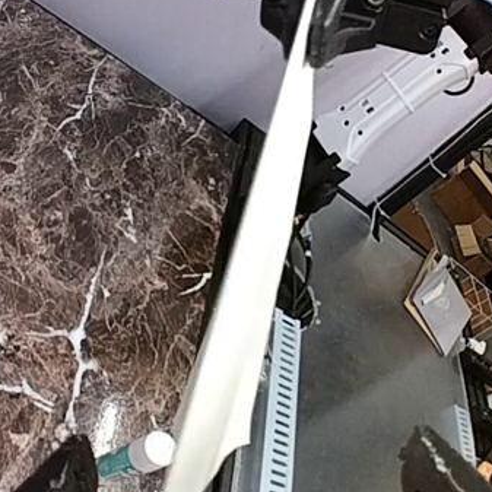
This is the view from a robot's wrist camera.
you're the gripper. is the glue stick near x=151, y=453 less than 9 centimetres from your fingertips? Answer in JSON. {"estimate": false}
